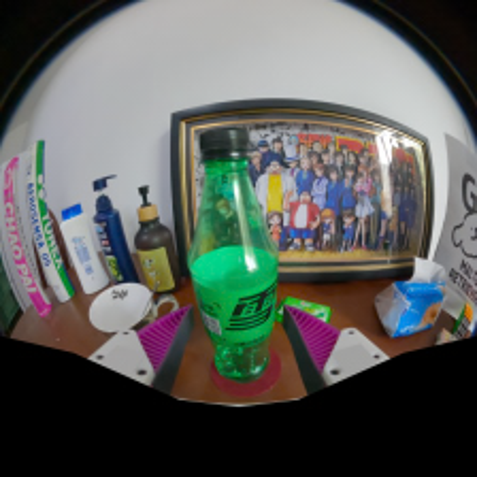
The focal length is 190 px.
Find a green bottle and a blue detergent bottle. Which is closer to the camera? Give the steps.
Green bottle: pixel (233, 258), depth ≈ 10.8 cm
Blue detergent bottle: pixel (107, 224), depth ≈ 28.4 cm
Depths: 10.8 < 28.4
Closer to the camera: green bottle
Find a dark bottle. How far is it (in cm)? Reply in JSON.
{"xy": [152, 241], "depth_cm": 29.5}
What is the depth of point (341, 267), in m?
0.324
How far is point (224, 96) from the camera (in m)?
0.327
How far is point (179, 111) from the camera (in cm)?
29.3
